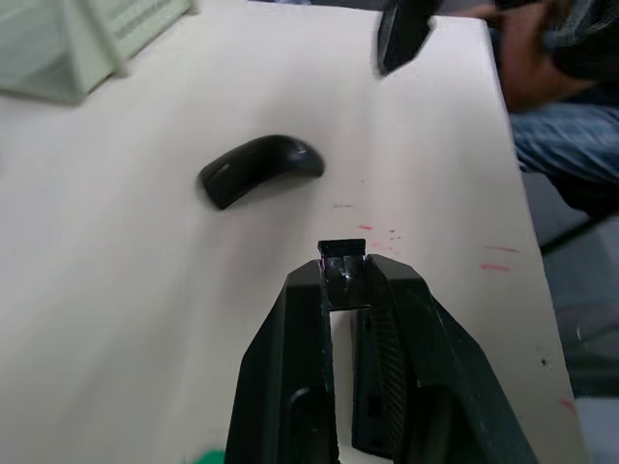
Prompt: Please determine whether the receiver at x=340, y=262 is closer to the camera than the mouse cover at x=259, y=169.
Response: Yes.

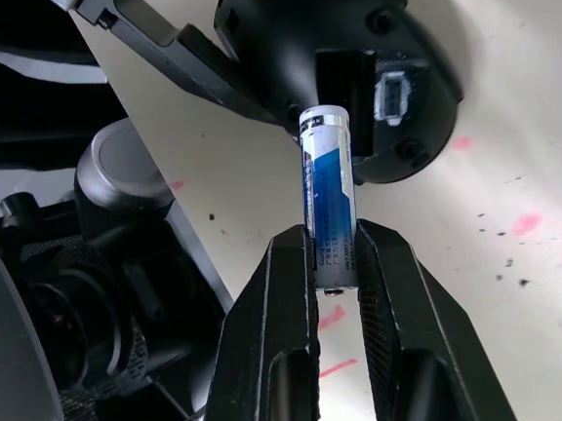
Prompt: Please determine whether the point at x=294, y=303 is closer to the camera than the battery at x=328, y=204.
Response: Yes.

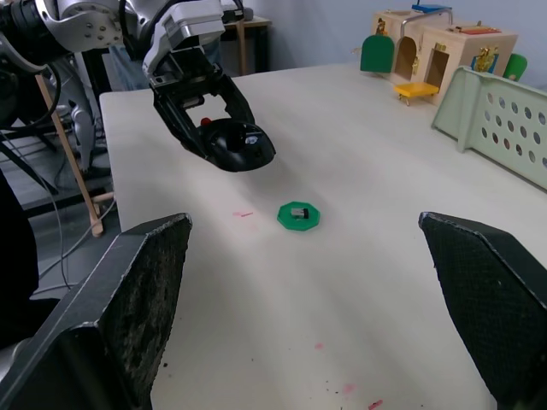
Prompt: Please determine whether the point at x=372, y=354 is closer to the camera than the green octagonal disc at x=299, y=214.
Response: Yes.

